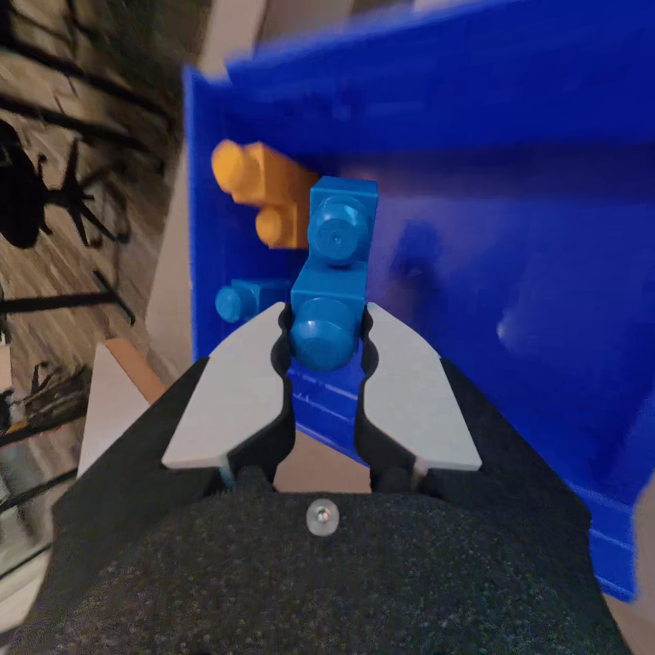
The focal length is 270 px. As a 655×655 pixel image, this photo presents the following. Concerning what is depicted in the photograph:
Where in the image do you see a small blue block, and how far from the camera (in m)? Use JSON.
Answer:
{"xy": [244, 299], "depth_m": 0.207}

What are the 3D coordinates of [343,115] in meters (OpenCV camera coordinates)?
(0.010, -0.140, 0.181)

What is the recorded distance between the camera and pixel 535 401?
200 millimetres

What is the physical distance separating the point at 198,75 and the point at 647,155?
0.861 feet

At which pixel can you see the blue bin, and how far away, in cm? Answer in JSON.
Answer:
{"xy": [496, 177], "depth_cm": 18.6}

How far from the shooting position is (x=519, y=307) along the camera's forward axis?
0.195 m

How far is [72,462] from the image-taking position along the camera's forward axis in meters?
3.143

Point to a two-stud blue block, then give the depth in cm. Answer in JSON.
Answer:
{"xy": [333, 269], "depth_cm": 13.2}

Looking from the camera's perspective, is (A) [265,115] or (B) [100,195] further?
(B) [100,195]

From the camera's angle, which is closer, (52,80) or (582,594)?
(582,594)

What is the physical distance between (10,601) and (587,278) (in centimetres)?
767.4

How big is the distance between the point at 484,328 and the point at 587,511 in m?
0.132

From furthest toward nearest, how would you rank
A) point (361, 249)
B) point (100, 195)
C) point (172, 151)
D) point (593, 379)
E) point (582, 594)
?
point (100, 195) → point (172, 151) → point (593, 379) → point (361, 249) → point (582, 594)

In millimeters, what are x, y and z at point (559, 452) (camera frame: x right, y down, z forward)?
(152, 82, 180)

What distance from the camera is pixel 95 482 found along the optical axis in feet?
0.187

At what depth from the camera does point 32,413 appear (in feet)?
6.980

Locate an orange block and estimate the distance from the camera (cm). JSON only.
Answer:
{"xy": [262, 184], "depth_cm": 19.1}

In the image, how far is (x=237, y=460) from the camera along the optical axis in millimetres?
63

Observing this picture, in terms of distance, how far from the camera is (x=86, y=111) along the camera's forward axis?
1.664m

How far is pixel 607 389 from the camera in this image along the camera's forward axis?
0.178 metres

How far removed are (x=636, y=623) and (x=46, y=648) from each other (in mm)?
346
